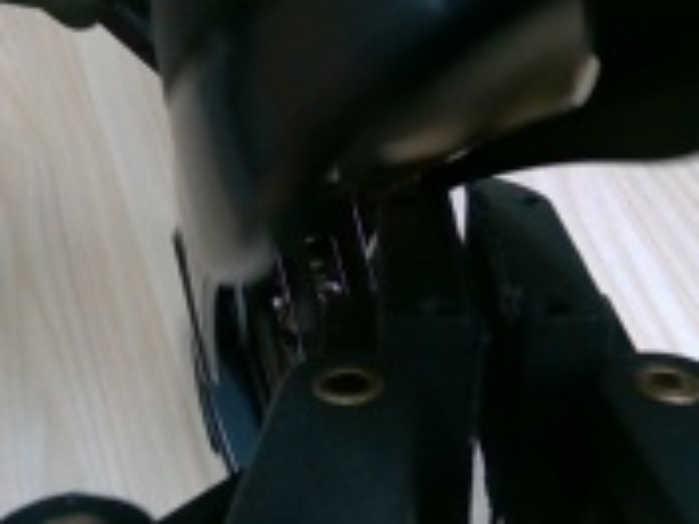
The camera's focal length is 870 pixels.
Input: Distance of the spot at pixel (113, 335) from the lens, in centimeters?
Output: approx. 27.8 centimeters
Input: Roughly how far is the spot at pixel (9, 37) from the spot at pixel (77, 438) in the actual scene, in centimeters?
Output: approx. 17.0 centimeters
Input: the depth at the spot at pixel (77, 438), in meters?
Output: approx. 0.263 meters
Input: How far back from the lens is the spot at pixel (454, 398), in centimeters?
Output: approx. 7.8 centimeters
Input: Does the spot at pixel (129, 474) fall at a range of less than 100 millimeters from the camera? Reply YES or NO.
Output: NO
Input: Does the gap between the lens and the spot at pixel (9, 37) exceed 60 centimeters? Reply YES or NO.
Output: NO
